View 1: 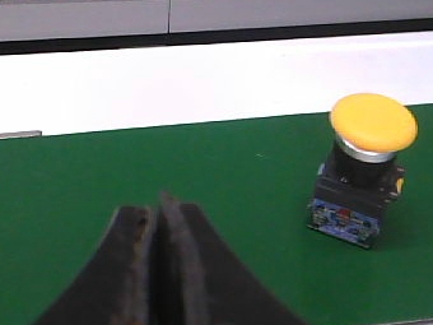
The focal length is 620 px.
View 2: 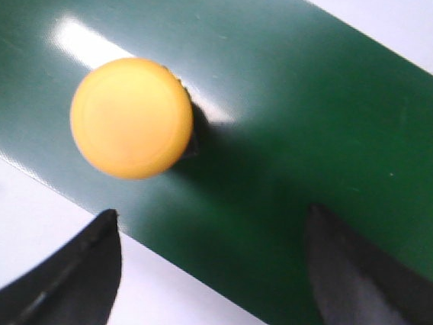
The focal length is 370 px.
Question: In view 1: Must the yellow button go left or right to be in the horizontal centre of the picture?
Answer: Left.

